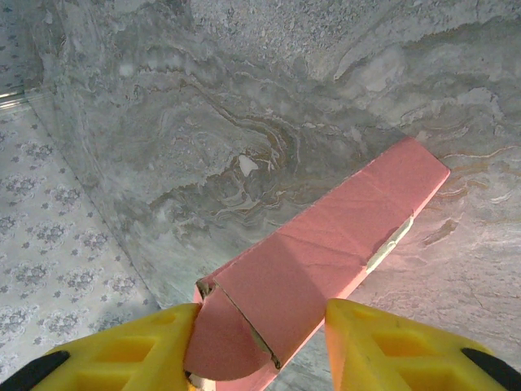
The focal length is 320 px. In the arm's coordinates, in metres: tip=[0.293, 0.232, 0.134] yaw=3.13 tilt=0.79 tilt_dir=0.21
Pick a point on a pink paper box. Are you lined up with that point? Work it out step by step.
Pink paper box: at (263, 300)
Where the gripper would land if lowered vertically: (265, 316)
Gap right in the image ≈ 0.000 m
Gap up in the image ≈ 0.007 m
Image right, in the arm's axes = (cos(yaw), sin(yaw)) = (cos(3.13), sin(3.13)) = (-1.000, 0.012)
Image up, in the arm's axes = (-sin(yaw), cos(yaw)) = (-0.012, -1.000)
Move = gap right × image right + gap up × image up = 0.000 × (-1.000, 0.012) + 0.007 × (-0.012, -1.000) = (0.000, -0.007) m
Target = tip + move = (0.293, 0.232) + (0.000, -0.007) = (0.293, 0.225) m
Distance to move = √(0.000² + (-0.007)²) = 0.007 m
Lined up (within 0.02 m)? 0.007 < 0.02, so yes
